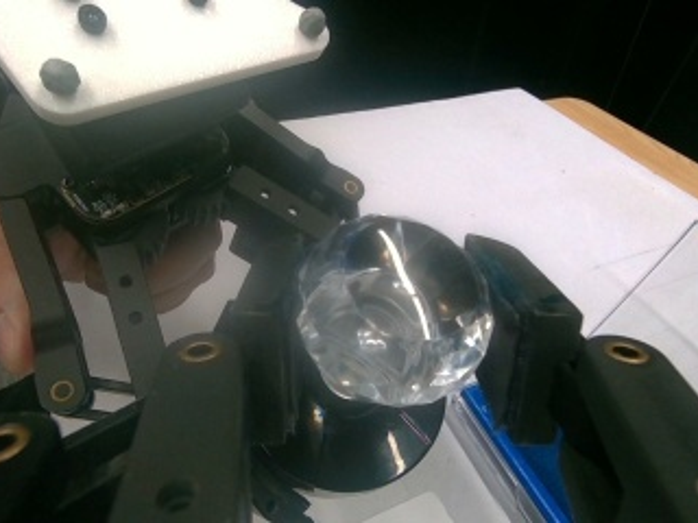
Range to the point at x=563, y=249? 34.7 centimeters
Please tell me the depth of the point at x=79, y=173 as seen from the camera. 12.1 centimeters
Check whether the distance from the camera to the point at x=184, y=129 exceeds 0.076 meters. yes
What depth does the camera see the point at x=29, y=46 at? 8.1 centimeters
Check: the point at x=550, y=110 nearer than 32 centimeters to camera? no
